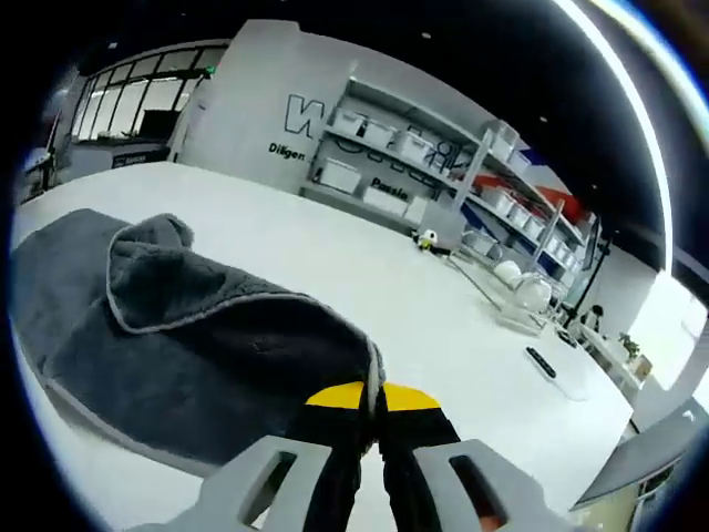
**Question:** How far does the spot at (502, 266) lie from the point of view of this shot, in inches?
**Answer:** 25.6 inches.

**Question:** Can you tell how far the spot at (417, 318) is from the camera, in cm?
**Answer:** 42.7 centimeters.

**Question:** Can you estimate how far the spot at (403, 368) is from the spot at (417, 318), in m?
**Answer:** 0.152 meters.

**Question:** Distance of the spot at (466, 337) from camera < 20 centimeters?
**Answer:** No.

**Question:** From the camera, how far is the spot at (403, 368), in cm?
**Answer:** 28.8 centimeters.

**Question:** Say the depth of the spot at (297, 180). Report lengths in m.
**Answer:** 2.497 meters.

